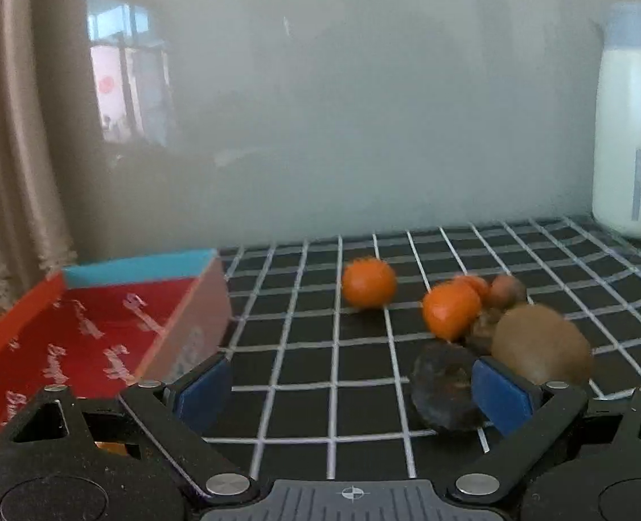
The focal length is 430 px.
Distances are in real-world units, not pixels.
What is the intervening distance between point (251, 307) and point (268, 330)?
0.048 meters

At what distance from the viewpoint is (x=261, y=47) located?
0.463 meters

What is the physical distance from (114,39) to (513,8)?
51.3 cm

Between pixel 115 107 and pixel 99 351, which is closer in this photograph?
pixel 99 351

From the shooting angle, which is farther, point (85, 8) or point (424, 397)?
point (85, 8)

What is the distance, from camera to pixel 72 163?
0.533m

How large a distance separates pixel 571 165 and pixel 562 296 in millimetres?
254

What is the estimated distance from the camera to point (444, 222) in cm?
51.9

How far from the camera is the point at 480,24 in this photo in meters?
0.426

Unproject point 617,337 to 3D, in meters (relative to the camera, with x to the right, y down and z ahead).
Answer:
(0.209, 0.055, 0.244)

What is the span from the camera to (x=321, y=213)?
52.9 cm

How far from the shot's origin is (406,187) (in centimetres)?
50.8

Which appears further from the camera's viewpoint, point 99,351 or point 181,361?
point 99,351

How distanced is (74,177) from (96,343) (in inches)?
12.95

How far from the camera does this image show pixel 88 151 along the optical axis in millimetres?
526

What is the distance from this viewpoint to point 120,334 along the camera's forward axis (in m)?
0.340

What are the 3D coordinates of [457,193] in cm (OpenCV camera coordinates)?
(16.9, -8.3, 50.4)
